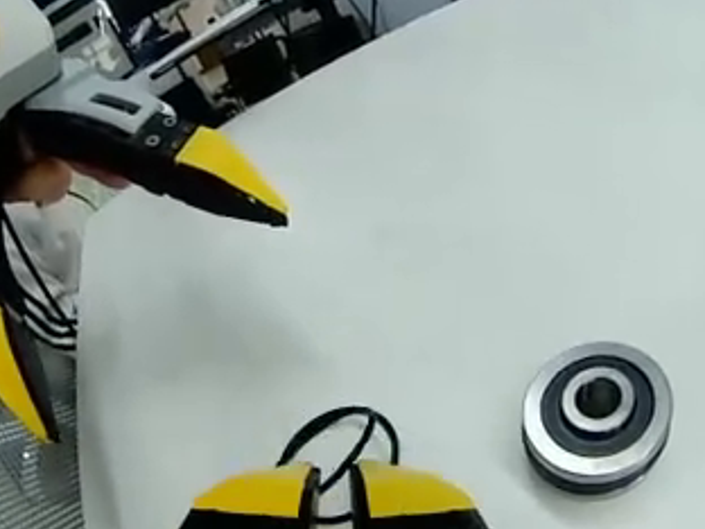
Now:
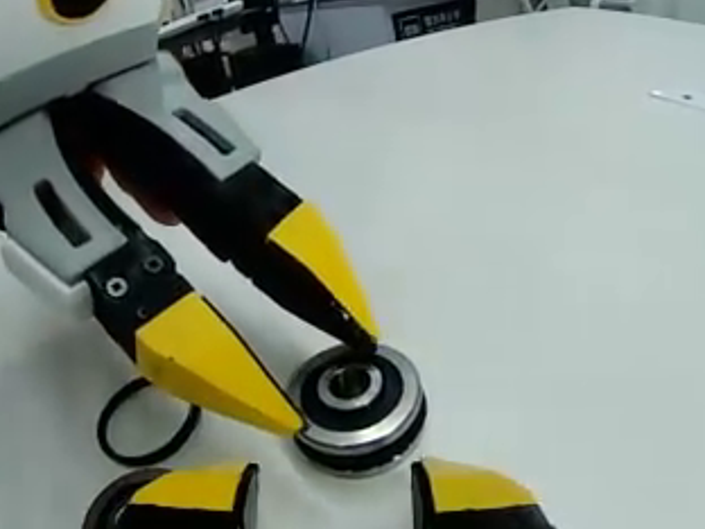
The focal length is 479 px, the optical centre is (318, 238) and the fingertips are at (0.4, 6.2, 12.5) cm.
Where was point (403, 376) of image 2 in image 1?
[644, 385]
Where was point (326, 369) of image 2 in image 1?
[569, 382]
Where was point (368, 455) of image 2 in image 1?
[615, 481]
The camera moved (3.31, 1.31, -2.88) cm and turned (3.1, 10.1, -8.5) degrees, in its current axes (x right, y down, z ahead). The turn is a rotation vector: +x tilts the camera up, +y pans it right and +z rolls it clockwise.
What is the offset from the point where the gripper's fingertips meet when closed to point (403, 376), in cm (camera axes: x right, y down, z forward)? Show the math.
Same point in image 1: (644, 385)
Lens distortion: too large to triangulate
Depth ≈ 13.7 cm
Right of the camera ≈ 2.5 cm
Down from the camera ≈ 4.1 cm
Offset = (right, down, depth) − fingertips = (2.5, 4.1, 13.7) − (0.4, 6.2, 12.5) = (2.1, -2.1, 1.2) cm
Between the fingers? no
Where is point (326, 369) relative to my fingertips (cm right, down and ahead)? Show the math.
Same point in image 1: (569, 382)
Lens distortion: too large to triangulate
Depth ≈ 14.4 cm
Right of the camera ≈ 0.3 cm
Down from the camera ≈ 4.1 cm
Offset = (right, down, depth) − fingertips = (0.3, 4.1, 14.4) − (0.4, 6.2, 12.5) = (-0.1, -2.1, 1.9) cm
Between the fingers? no
